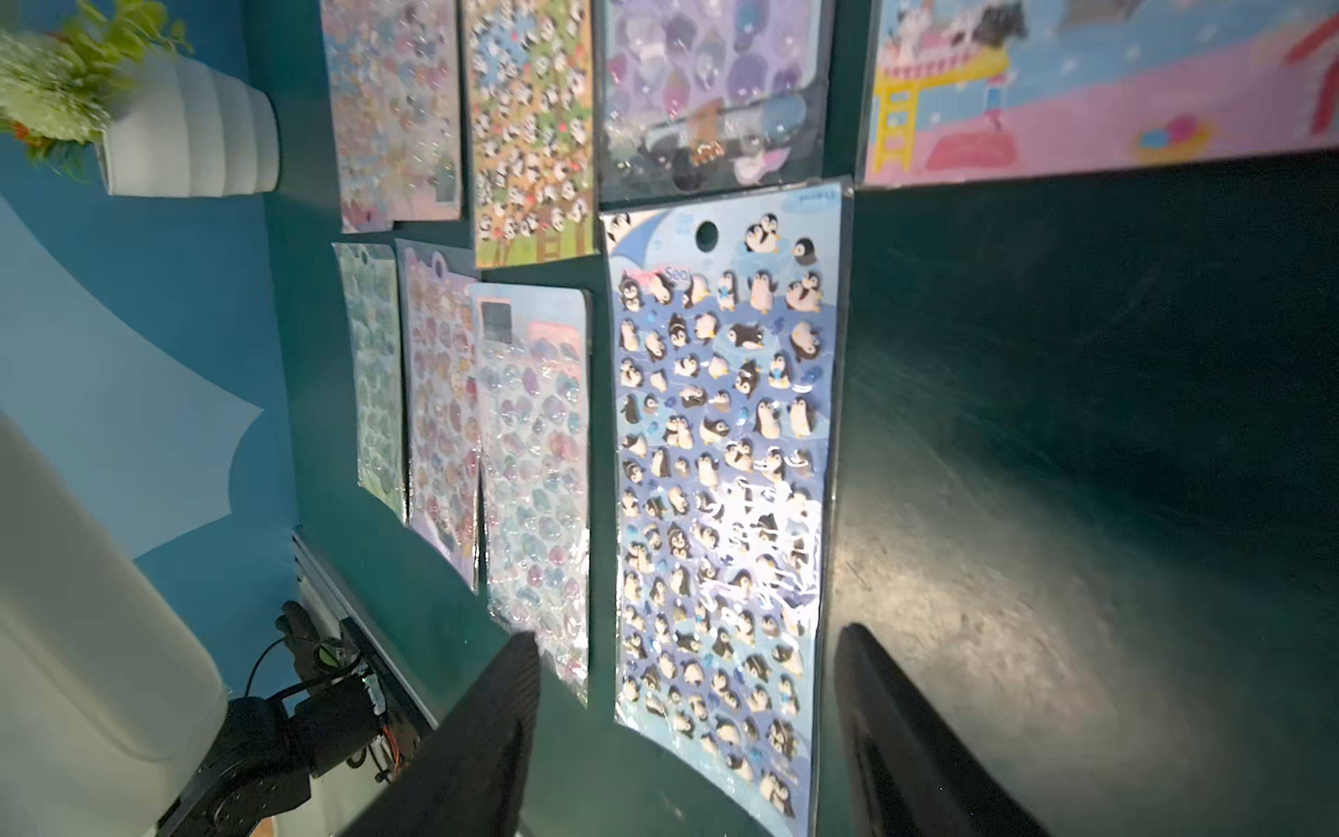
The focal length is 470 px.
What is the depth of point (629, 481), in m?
0.207
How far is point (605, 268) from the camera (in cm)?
19.7
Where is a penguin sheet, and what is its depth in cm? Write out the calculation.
Location: (722, 271)
Edge pixels: (693, 766), (726, 198)
Apparent size = sqrt((726 - 693)^2 + (766 - 198)^2) = 569 px
Actual size: about 21.6 cm
Depth = focal length * actual size / apparent size = 470 * 21.6 / 569 = 17.8 cm
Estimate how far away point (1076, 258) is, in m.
0.106
